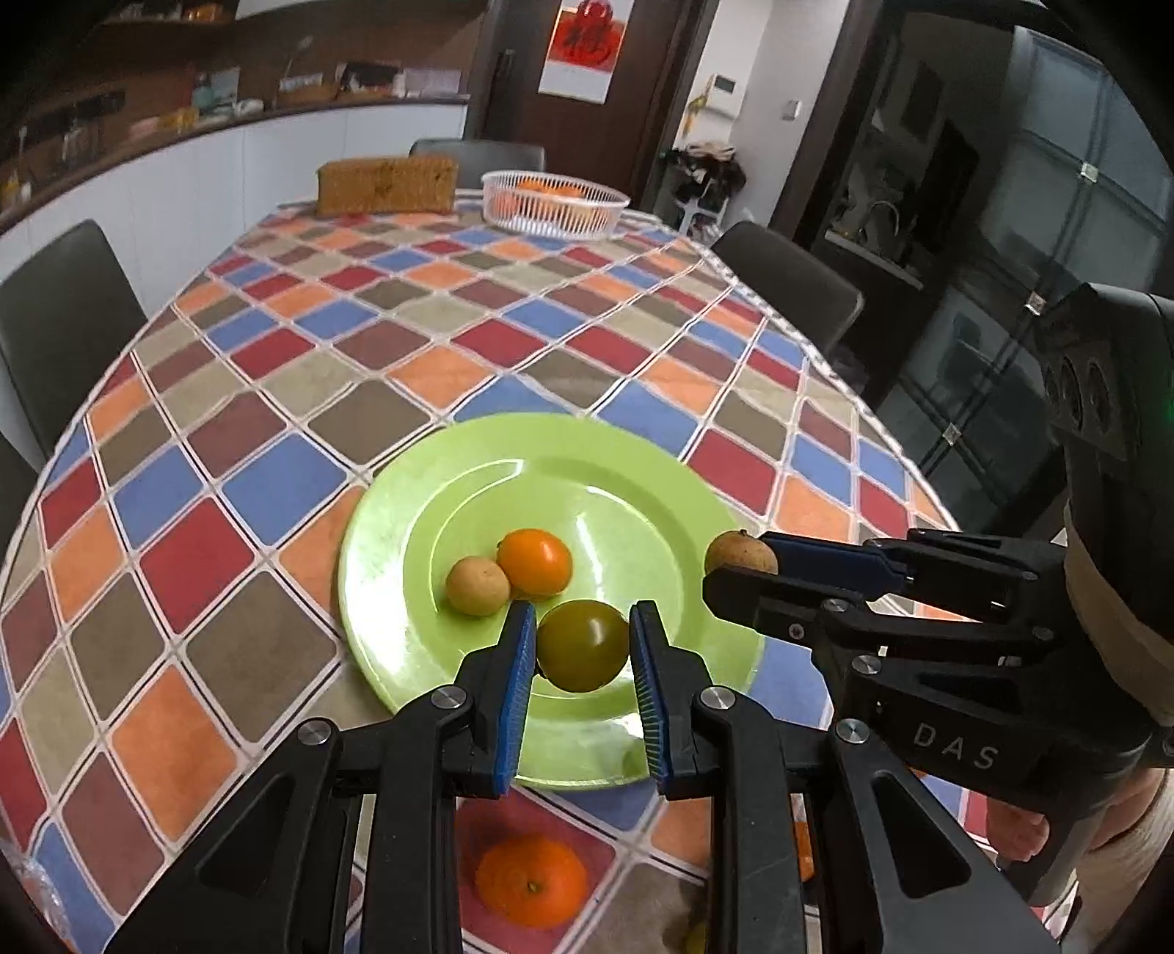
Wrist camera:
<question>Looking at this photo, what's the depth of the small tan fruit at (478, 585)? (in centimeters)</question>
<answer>19.6 centimeters from the camera.</answer>
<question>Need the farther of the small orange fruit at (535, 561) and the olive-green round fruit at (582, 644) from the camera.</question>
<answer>The small orange fruit is the farther one.</answer>
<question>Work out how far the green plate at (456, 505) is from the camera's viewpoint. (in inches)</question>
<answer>Looks like 9.6 inches.</answer>
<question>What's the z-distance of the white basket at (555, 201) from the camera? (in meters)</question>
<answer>About 0.603 meters from the camera.</answer>
